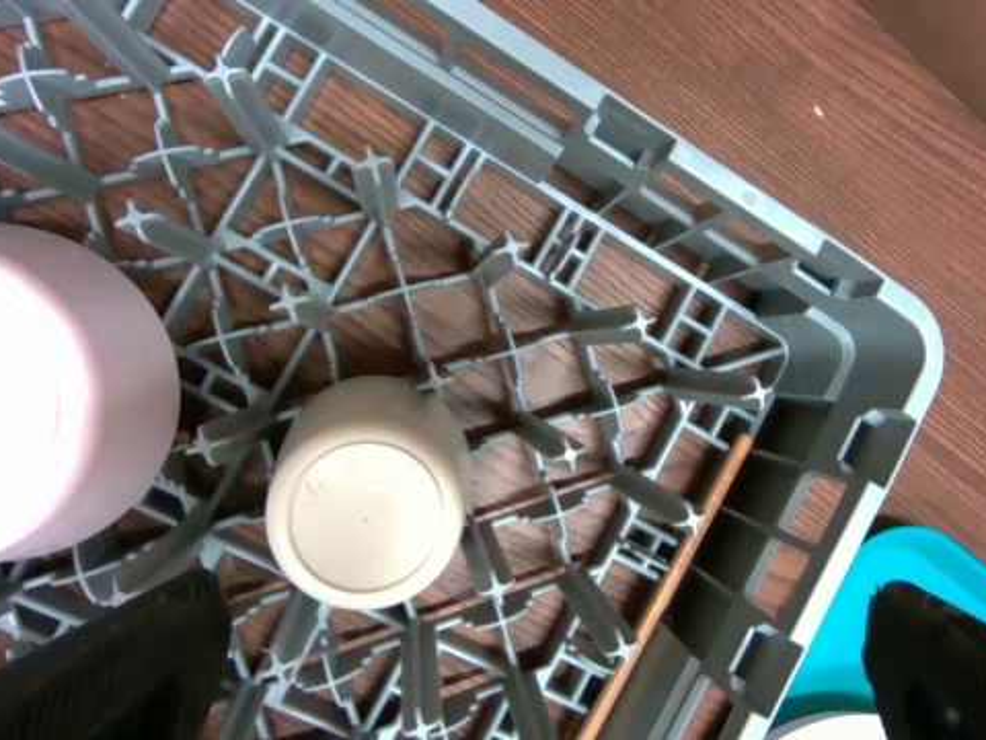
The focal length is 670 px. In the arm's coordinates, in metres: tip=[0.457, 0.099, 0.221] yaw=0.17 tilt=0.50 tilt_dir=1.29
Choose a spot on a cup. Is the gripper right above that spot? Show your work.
Cup: at (364, 494)
Spot straight below the gripper: (464, 482)
Error right in the picture ≈ -0.029 m
Error up in the picture ≈ -0.002 m
Picture right, in the arm's axes = (cos(yaw), sin(yaw)) = (cos(0.17), sin(0.17)) = (0.986, 0.169)
Picture up, in the arm's axes = (-sin(yaw), cos(yaw)) = (-0.169, 0.986)
Move = error right · picture right + error up · picture up = -0.029 · (0.986, 0.169) + (-0.002) · (-0.169, 0.986) = (-0.028, -0.007) m
Target = tip + move = (0.457, 0.099) + (-0.028, -0.007) = (0.429, 0.092) m
Length of the move = √((-0.028)² + (-0.007)²) = 0.029 m
Lined up (within 0.02 m)? 0.029 ≥ 0.02, so no
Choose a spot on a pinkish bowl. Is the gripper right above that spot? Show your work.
Pinkish bowl: at (5, 391)
Spot straight below the gripper: (464, 482)
Error right in the picture ≈ -0.130 m
Error up in the picture ≈ 0.026 m
Picture right, in the arm's axes = (cos(yaw), sin(yaw)) = (cos(0.17), sin(0.17)) = (0.986, 0.169)
Picture up, in the arm's axes = (-sin(yaw), cos(yaw)) = (-0.169, 0.986)
Move = error right · picture right + error up · picture up = -0.130 · (0.986, 0.169) + 0.026 · (-0.169, 0.986) = (-0.133, 0.004) m
Target = tip + move = (0.457, 0.099) + (-0.133, 0.004) = (0.324, 0.103) m
Length of the move = √((-0.133)² + 0.004²) = 0.133 m
Lined up (within 0.02 m)? 0.133 ≥ 0.02, so no
